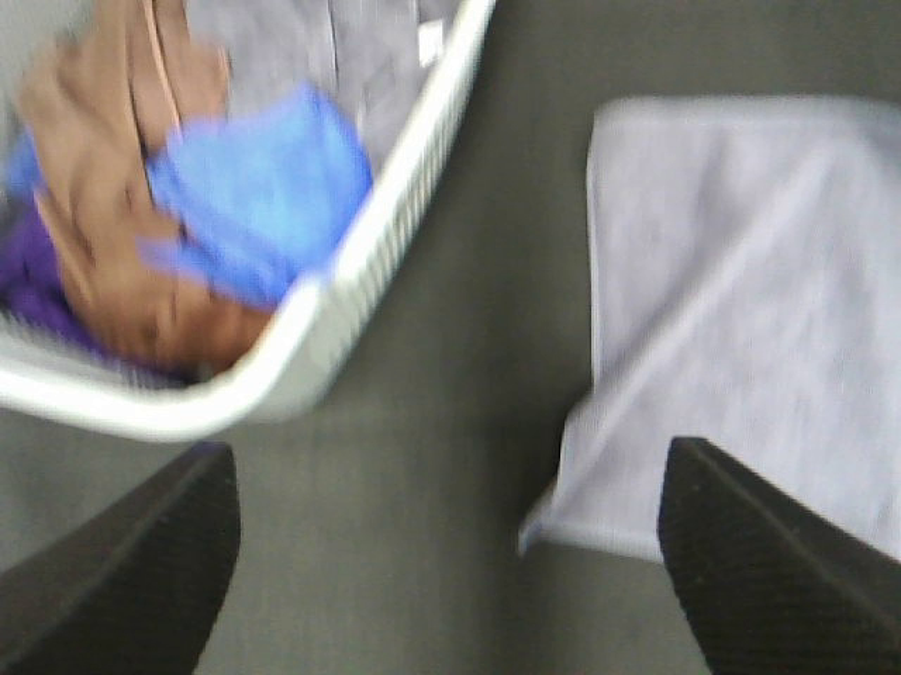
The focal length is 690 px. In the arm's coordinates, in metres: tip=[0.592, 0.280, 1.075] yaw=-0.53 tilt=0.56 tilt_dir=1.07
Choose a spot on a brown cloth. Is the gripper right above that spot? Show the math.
Brown cloth: pixel (102, 101)
Spot straight below the gripper: (442, 455)
Gap right in the image ~ -0.214 m
Gap up in the image ~ 0.212 m
Image right, in the arm's axes = (cos(yaw), sin(yaw)) = (cos(-0.53), sin(-0.53)) = (0.863, -0.506)
Image up, in the arm's axes = (-sin(yaw), cos(yaw)) = (0.506, 0.863)
Move = gap right * image right + gap up * image up = -0.214 * (0.863, -0.506) + 0.212 * (0.506, 0.863) = (-0.077, 0.291) m
Target = tip + move = (0.592, 0.280) + (-0.077, 0.291) = (0.515, 0.571) m
Distance to move = sqrt((-0.077)**2 + 0.291**2) = 0.301 m
Lined up (within 0.02 m)? 0.301 >= 0.02, so no
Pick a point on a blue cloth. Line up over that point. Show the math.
Blue cloth: pixel (268, 190)
Spot straight below the gripper: (442, 455)
Gap right in the image ~ -0.108 m
Gap up in the image ~ 0.157 m
Image right, in the arm's axes = (cos(yaw), sin(yaw)) = (cos(-0.53), sin(-0.53)) = (0.863, -0.506)
Image up, in the arm's axes = (-sin(yaw), cos(yaw)) = (0.506, 0.863)
Move = gap right * image right + gap up * image up = -0.108 * (0.863, -0.506) + 0.157 * (0.506, 0.863) = (-0.014, 0.190) m
Target = tip + move = (0.592, 0.280) + (-0.014, 0.190) = (0.578, 0.470) m
Distance to move = sqrt((-0.014)**2 + 0.190**2) = 0.191 m
Lined up already (within 0.02 m)? 0.191 >= 0.02, so no
